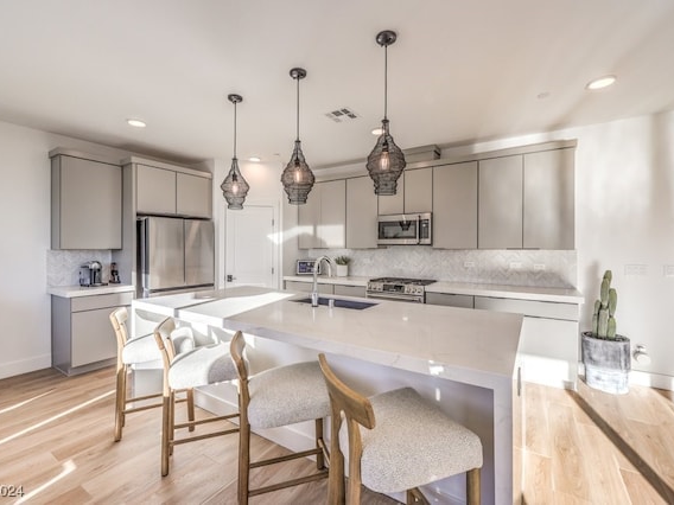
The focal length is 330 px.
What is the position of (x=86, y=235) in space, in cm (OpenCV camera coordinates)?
(-282, -19, 369)

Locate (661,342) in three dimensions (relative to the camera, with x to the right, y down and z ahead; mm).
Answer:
(3013, 831, 3070)

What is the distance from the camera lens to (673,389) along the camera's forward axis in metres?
3.00

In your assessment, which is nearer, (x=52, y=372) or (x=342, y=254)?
(x=52, y=372)

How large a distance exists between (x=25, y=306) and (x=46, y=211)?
1.04 metres

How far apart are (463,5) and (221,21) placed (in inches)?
51.4

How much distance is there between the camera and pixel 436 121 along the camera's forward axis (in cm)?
327

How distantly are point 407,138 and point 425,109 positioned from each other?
75 cm

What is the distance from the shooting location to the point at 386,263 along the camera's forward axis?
458cm

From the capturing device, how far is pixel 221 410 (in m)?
2.52

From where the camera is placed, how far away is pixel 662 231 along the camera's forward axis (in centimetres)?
307

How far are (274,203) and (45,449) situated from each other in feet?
11.5

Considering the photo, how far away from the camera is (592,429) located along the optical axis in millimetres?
2380

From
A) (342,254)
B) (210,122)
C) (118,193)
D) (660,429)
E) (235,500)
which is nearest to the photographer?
(235,500)

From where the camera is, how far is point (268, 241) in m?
4.85

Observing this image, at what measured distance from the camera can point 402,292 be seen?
12.1 ft

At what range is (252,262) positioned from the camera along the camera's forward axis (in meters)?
4.78

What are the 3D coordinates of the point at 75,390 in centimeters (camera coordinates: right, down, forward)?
(-243, 128, 305)

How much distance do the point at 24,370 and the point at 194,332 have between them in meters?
2.39

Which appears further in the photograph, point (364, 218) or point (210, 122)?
point (364, 218)

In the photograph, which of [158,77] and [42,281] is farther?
[42,281]

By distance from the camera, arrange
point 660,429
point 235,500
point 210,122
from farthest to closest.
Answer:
point 210,122 > point 660,429 > point 235,500

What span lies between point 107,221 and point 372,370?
3.70 metres
